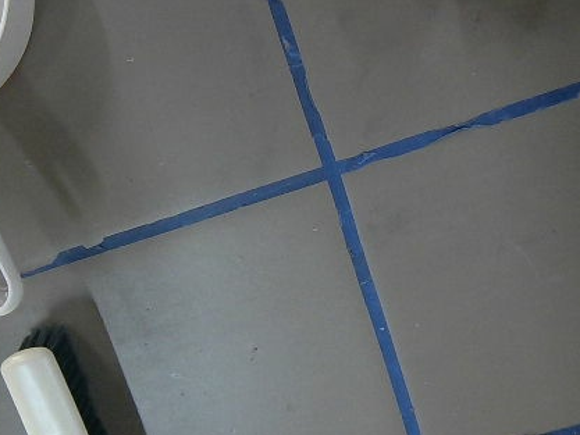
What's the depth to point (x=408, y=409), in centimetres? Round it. 48
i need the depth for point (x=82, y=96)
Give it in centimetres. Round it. 46
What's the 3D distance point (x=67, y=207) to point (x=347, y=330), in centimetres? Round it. 22
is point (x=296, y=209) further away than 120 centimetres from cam no
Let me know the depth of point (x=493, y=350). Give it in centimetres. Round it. 47
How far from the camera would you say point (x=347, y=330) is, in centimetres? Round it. 48
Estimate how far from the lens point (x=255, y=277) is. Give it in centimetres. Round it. 47
